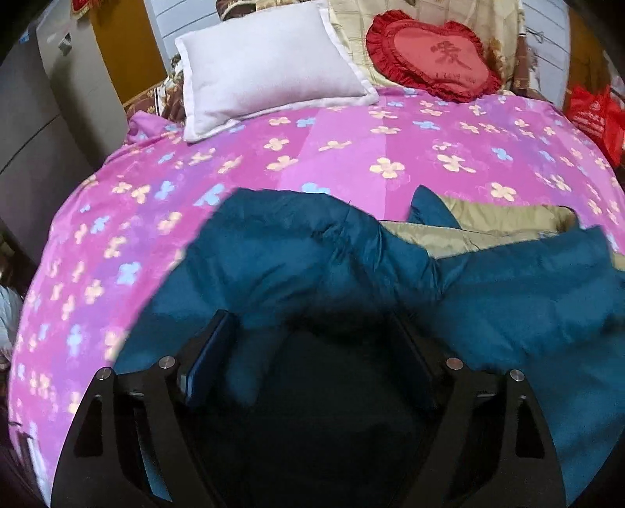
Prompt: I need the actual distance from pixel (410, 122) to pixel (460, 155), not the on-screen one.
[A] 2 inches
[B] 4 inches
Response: B

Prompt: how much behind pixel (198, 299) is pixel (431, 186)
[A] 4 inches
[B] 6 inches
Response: A

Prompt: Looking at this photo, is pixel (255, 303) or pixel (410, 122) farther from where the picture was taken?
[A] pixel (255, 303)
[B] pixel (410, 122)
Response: B

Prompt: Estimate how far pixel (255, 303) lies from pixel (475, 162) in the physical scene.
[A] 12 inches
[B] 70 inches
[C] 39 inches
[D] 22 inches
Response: A

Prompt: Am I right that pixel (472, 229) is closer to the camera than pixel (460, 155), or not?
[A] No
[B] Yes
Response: B

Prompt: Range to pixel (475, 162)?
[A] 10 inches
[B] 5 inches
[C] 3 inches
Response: A

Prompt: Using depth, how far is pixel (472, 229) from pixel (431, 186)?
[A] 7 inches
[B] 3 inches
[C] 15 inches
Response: B

